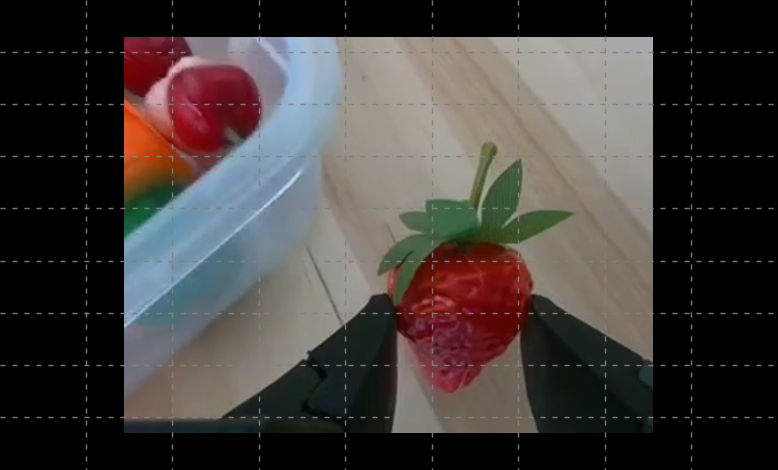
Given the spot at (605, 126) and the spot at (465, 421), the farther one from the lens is the spot at (605, 126).
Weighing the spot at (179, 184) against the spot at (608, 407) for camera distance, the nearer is the spot at (608, 407).
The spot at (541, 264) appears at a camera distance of 139 mm.
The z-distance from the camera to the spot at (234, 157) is 79 mm.
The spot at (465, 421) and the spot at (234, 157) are 89 mm apart.
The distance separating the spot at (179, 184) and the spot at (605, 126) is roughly 123 mm.
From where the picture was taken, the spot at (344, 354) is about 77 mm away.
